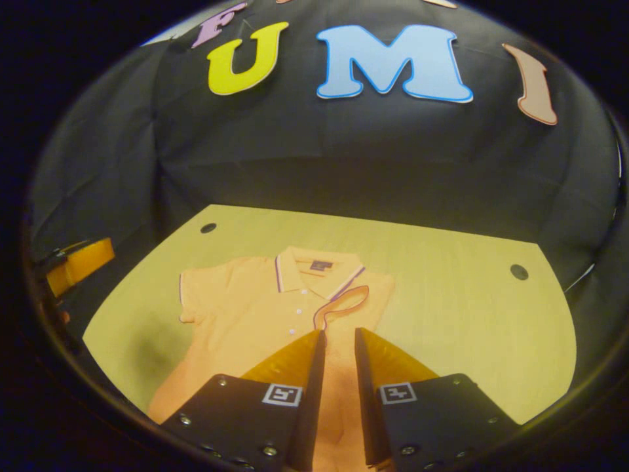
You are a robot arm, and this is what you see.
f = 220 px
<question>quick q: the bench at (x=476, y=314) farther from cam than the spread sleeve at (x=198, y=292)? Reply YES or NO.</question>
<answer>NO</answer>
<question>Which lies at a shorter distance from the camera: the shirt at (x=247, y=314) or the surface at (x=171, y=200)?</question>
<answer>the shirt at (x=247, y=314)</answer>
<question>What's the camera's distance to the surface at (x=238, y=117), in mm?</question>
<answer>approx. 543 mm</answer>
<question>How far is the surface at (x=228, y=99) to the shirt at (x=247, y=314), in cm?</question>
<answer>approx. 70.4 cm</answer>
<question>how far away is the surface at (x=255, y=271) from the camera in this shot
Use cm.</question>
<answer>approx. 41.6 cm</answer>
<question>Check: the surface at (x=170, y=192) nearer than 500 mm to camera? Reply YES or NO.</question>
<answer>NO</answer>
